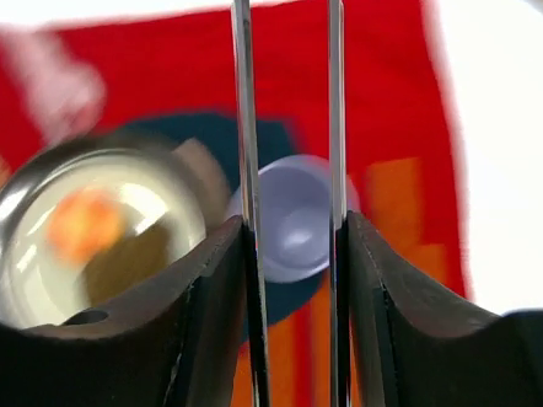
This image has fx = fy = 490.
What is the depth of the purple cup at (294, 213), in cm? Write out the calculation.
Physical size ~ 8.3 cm
Opposite edges: (293, 155), (297, 280)
Size in the image = sqrt((297 - 293)**2 + (280 - 155)**2) = 125 px
Distance = focal length * physical size / size in the image = 490 * 8.3 / 125 = 32.5 cm
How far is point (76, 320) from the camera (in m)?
0.076
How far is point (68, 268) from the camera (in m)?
0.417
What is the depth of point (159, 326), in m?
0.071
